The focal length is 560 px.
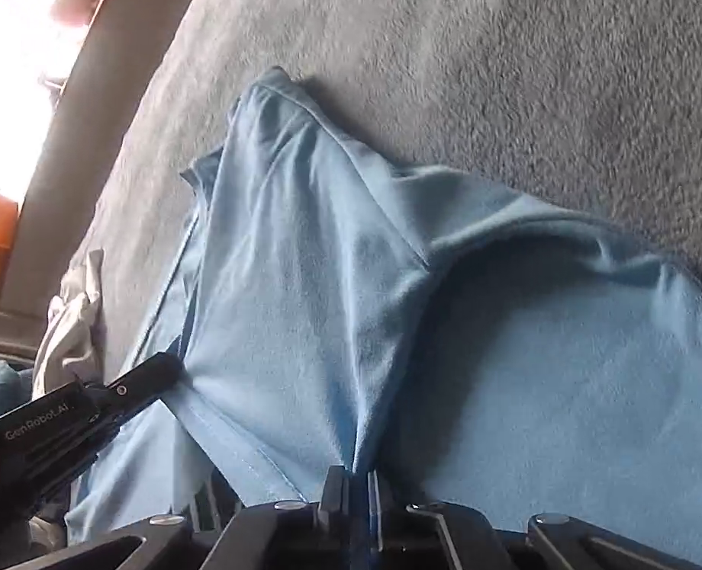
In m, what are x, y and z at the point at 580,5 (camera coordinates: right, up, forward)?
(0.064, 0.082, 0.141)

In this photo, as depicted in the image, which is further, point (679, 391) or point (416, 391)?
point (416, 391)

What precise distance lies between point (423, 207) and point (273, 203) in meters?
0.091

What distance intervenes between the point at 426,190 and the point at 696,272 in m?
0.080

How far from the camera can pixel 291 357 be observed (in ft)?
0.575

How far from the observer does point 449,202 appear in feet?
0.493

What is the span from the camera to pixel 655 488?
9.1cm

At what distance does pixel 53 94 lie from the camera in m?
1.938

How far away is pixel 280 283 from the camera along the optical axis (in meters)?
0.199

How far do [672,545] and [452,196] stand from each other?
4.01 inches

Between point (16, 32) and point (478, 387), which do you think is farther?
point (16, 32)

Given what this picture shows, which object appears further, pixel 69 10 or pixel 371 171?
pixel 69 10

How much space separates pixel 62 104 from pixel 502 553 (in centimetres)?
161.6

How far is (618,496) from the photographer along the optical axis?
9.7cm

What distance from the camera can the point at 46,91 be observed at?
1.924 meters

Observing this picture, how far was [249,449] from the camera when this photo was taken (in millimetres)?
182

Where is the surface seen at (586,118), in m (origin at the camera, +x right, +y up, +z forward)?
(0.058, 0.043, 0.130)

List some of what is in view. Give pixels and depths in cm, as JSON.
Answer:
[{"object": "blue T-shirt", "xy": [555, 370], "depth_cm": 11.8}]
